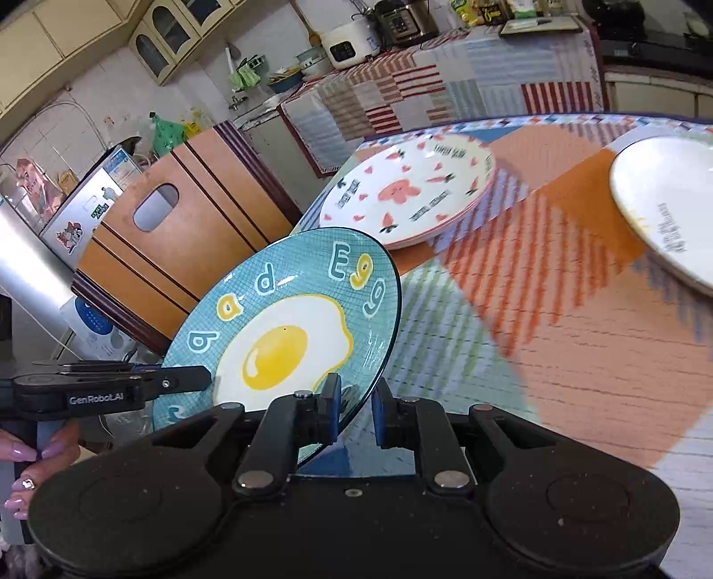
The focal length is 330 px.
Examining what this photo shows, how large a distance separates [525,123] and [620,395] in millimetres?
371

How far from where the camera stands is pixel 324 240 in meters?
0.225

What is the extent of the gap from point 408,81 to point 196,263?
989mm

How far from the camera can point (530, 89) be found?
788mm

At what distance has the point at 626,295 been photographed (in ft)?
0.573

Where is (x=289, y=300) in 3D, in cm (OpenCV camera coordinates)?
(-4.5, -0.8, 23.3)

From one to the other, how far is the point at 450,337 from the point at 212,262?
46.2 cm

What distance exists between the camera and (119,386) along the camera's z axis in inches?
5.76

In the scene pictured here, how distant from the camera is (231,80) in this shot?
1.575 metres

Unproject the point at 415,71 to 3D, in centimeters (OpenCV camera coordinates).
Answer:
(21.6, -84.3, 93.2)

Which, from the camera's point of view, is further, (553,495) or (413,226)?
(413,226)

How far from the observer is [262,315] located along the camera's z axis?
239 millimetres

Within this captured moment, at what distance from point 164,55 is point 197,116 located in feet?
1.871

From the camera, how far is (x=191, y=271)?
20.71 inches

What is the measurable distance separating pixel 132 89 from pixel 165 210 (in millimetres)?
2007

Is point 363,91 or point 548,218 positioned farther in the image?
point 363,91

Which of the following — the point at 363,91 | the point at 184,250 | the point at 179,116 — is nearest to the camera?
the point at 184,250

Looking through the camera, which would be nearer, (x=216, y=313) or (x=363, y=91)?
(x=216, y=313)

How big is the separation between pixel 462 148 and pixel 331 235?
0.224m

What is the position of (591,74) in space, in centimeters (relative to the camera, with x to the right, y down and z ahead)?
(72.2, -72.2, 61.8)

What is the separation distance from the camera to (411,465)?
7.46 inches

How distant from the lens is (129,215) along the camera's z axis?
44.7 centimetres

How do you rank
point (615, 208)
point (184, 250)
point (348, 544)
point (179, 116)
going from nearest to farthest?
point (348, 544) → point (615, 208) → point (184, 250) → point (179, 116)
